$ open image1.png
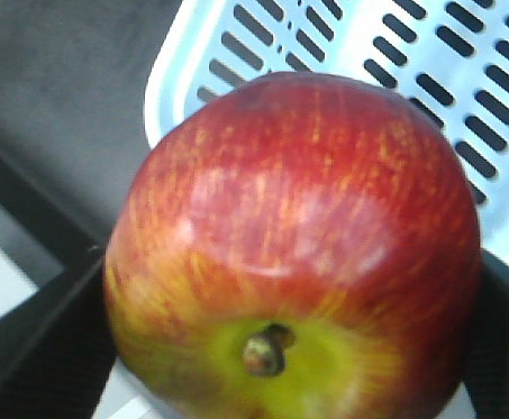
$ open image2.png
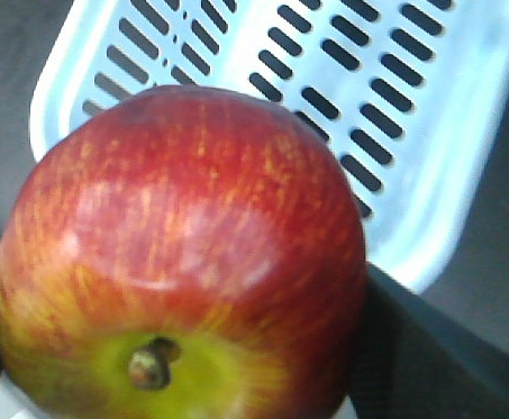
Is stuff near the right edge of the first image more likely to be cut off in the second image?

No

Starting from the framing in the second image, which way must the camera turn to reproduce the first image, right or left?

Left

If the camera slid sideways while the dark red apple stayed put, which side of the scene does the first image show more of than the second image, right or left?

Left

